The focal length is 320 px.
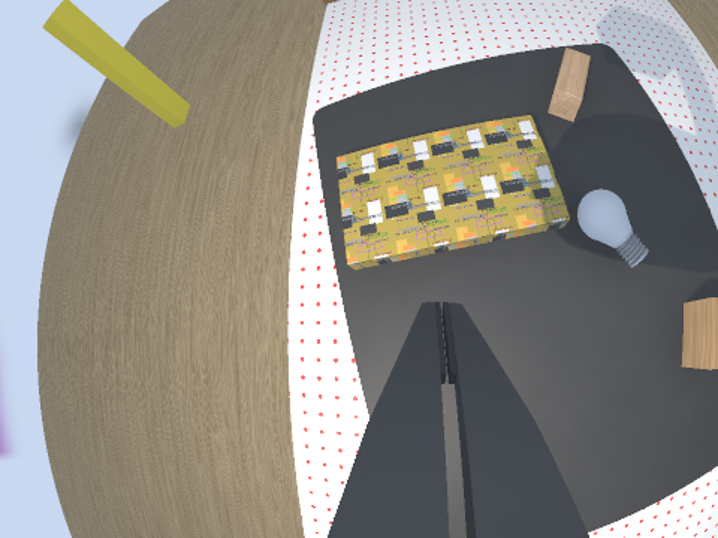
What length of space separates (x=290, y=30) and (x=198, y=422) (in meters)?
2.38

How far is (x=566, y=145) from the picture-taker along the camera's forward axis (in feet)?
0.93

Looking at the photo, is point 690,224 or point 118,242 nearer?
point 690,224

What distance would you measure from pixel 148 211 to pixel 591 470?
231.1 centimetres

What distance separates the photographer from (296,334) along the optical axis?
1.121 feet

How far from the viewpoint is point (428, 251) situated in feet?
0.99

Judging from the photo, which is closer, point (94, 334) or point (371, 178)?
point (371, 178)

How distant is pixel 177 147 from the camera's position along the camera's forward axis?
183.2 cm

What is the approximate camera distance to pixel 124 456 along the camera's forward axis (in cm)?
154.2

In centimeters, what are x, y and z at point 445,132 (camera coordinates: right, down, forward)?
(8.5, -14.1, 30.5)

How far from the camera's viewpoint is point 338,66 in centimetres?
40.8

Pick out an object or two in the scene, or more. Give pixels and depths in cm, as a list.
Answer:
- block (715, 334): 15.6 cm
- box (448, 192): 29.1 cm
- bulb (611, 224): 21.8 cm

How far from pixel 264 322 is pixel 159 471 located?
1253 millimetres

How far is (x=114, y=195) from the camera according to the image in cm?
204.4

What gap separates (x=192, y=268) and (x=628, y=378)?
173.3cm

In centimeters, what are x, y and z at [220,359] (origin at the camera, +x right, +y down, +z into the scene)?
(-64.6, 40.9, 137.2)

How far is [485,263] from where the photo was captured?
291 millimetres
